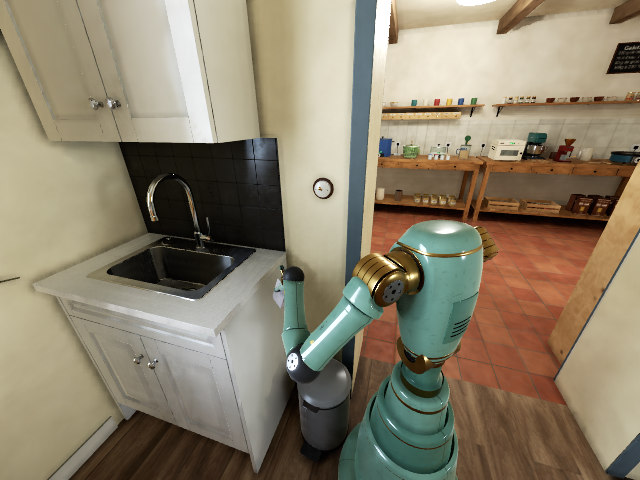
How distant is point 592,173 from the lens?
3.23 m

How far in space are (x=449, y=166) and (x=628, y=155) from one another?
6.642ft

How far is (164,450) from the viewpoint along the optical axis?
1.23 metres

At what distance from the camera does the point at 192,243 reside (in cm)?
123.3

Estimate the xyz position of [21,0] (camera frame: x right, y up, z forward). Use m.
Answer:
(-0.869, 0.697, 0.736)

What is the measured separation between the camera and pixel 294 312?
677 millimetres

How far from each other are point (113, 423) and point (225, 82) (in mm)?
1699

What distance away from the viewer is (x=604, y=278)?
1.38 meters

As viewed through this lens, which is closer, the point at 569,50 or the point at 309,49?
the point at 309,49

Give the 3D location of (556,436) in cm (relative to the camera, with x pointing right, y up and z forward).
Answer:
(117.9, -98.0, 126.1)

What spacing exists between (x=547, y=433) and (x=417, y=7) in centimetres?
405.4

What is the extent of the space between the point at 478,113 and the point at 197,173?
4.30 m

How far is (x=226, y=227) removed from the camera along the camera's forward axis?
119.2cm

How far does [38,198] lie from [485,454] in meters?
2.18

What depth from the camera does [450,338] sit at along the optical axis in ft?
1.97

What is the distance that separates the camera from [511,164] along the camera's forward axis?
3.42 m

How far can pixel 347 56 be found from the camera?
780 millimetres

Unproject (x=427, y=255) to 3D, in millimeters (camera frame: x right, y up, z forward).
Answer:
(227, -33, 533)

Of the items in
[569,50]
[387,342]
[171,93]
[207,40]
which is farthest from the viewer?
[569,50]

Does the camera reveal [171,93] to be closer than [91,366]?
Yes

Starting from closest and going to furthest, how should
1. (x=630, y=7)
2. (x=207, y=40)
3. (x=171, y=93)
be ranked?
(x=207, y=40), (x=171, y=93), (x=630, y=7)

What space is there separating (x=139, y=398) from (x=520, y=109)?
5198 mm
